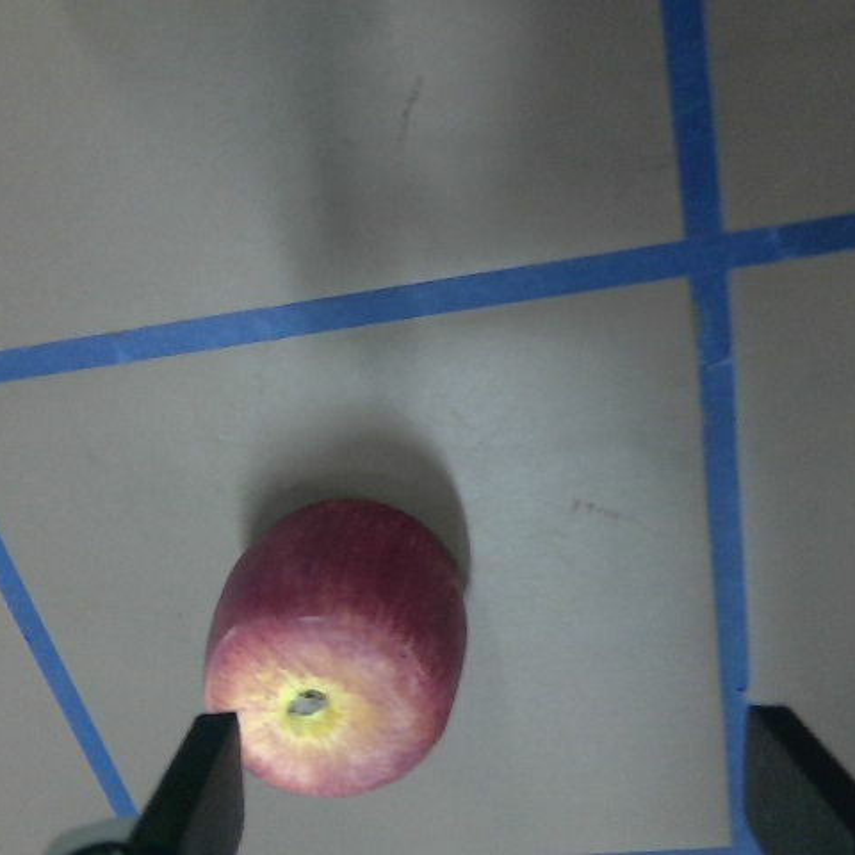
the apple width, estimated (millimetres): 69
